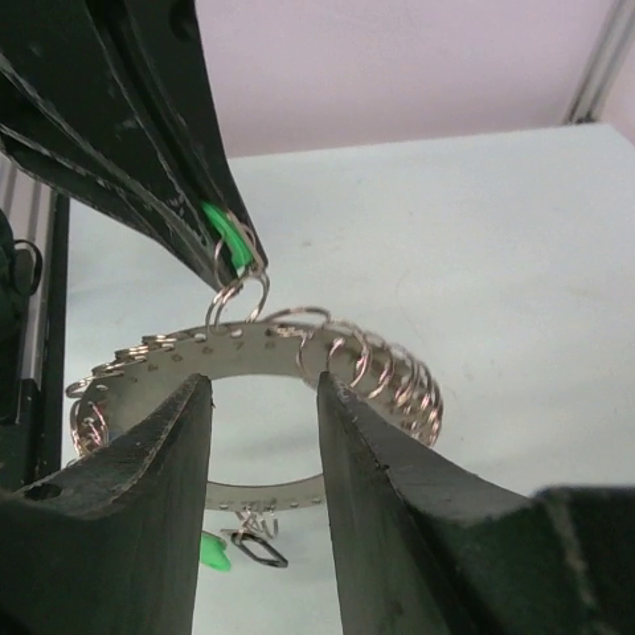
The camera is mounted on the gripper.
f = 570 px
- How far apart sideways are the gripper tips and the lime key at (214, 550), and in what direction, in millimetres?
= 33 to the left
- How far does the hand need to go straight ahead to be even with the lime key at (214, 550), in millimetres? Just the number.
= 37
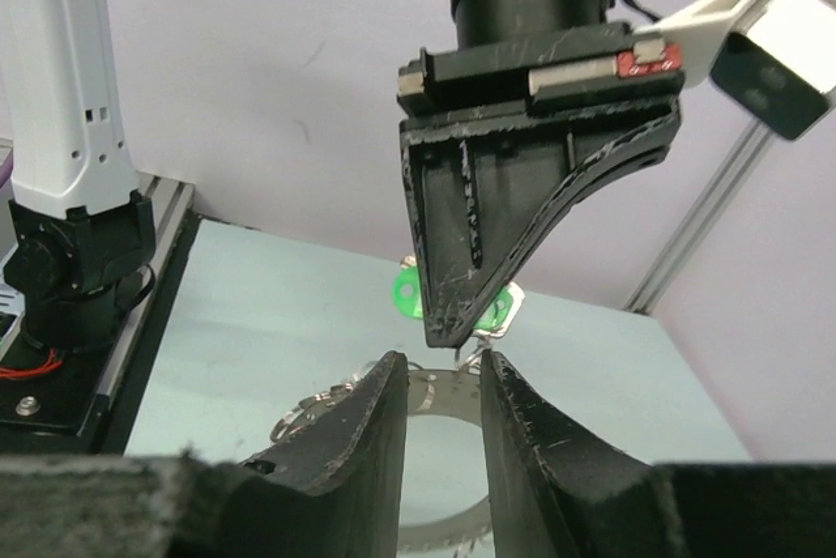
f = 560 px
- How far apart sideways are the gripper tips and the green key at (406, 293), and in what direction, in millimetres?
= 15 to the left
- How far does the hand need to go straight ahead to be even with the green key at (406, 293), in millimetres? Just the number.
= 65
